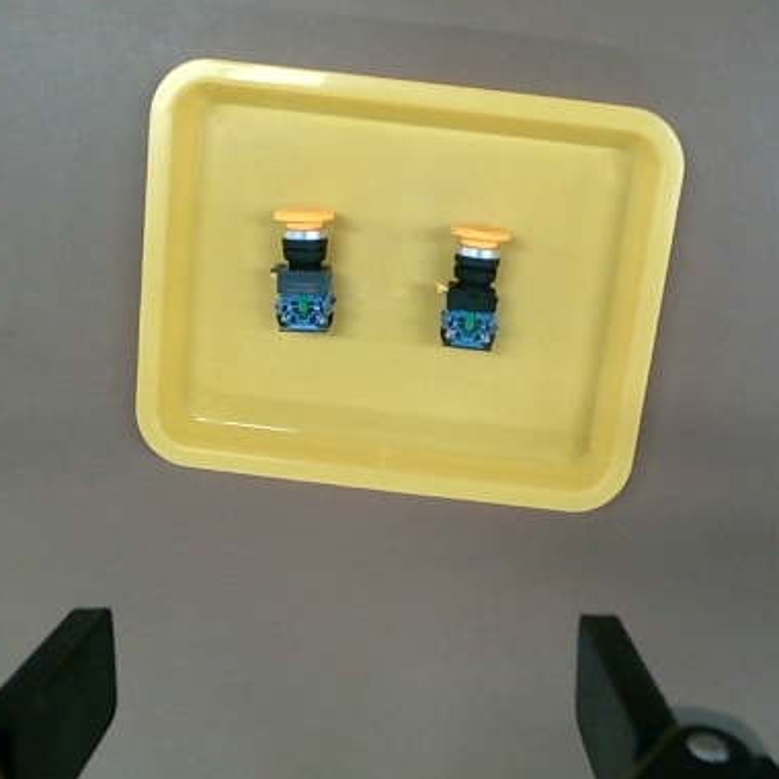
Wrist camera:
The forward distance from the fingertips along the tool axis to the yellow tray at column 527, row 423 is 38.6 centimetres.
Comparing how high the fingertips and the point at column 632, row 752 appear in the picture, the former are higher.
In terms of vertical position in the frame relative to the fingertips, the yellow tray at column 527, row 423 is further up.
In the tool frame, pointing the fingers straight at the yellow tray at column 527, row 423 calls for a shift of 9.9 centimetres to the right and 3.9 centimetres down.
